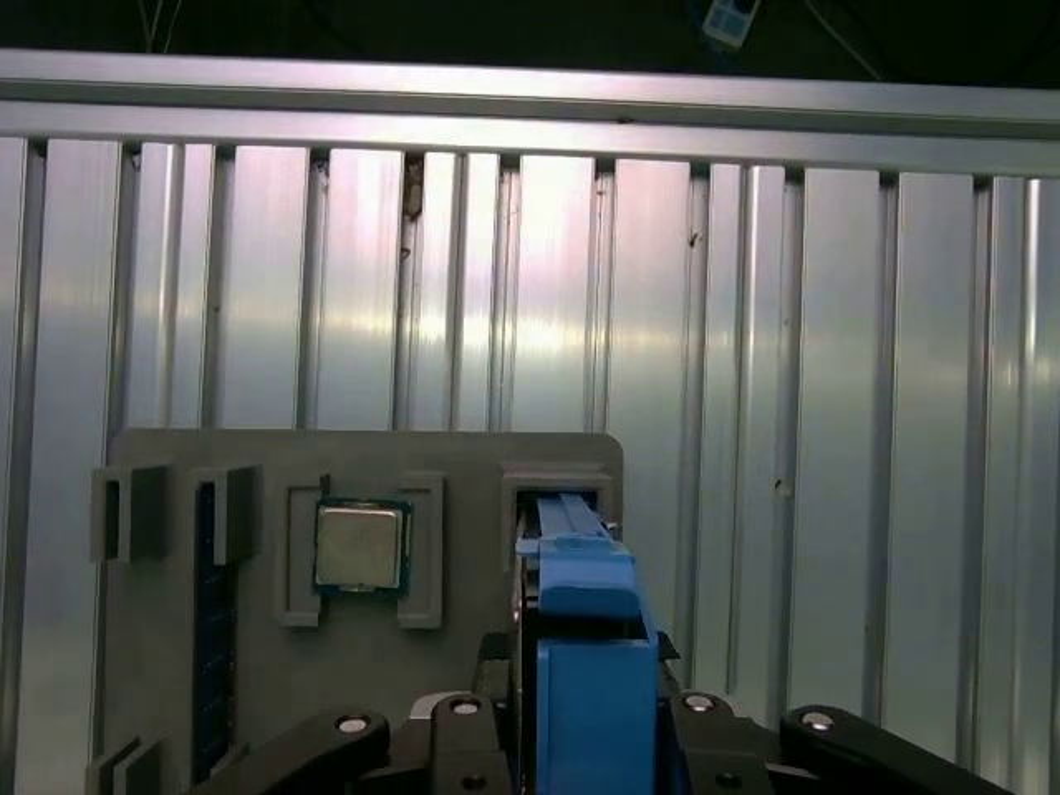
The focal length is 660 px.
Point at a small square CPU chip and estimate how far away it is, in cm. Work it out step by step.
Pixel: (361, 534)
Endpoints: (315, 544), (404, 544)
Size in the image = 404 - 315 = 89 px
True size ≈ 3.4 cm
Depth = focal length · true size / size in the image = 660 · 3.4 / 89 = 25.2 cm
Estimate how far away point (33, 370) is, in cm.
27.5
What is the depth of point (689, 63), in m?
1.115
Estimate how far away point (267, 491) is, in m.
0.261
